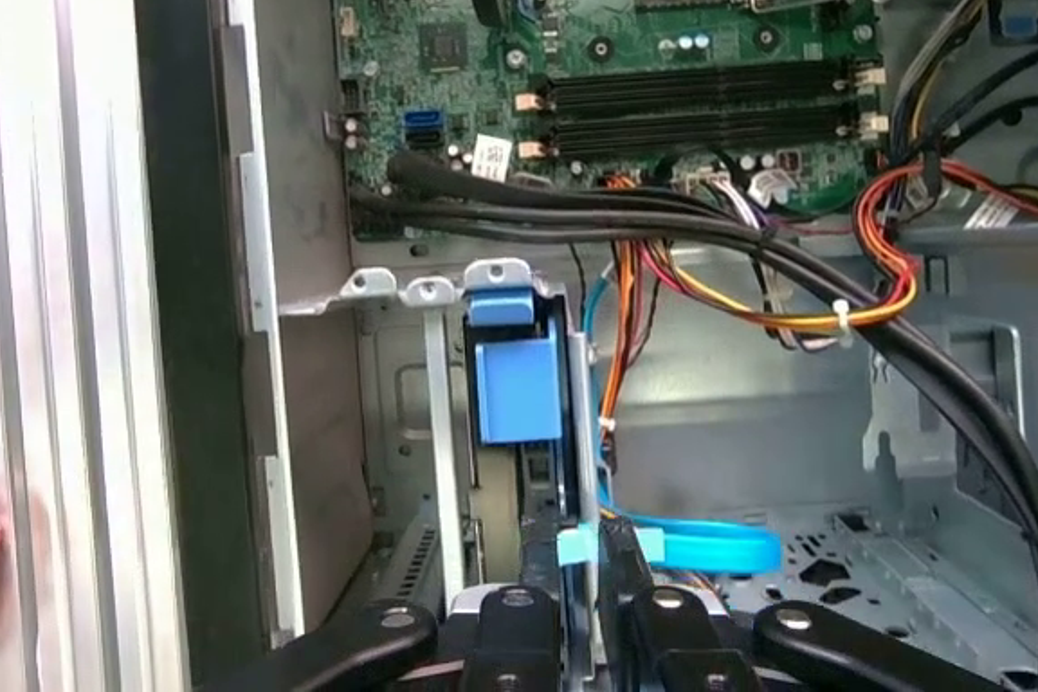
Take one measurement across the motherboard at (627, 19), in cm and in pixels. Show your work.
Actual size: about 24.7 cm
Edge pixels: (336, 19), (874, 19)
Apparent size = 874 - 336 = 538 px
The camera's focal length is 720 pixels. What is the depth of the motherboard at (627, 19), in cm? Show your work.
Distance from the camera = focal length * actual size / apparent size = 720 * 24.7 / 538 = 33.1 cm
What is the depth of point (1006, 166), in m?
0.33
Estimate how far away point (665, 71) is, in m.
0.32
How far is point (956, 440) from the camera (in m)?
0.28
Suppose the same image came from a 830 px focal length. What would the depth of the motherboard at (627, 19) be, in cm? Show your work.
Distance from the camera = focal length * actual size / apparent size = 830 * 24.7 / 538 = 38.1 cm
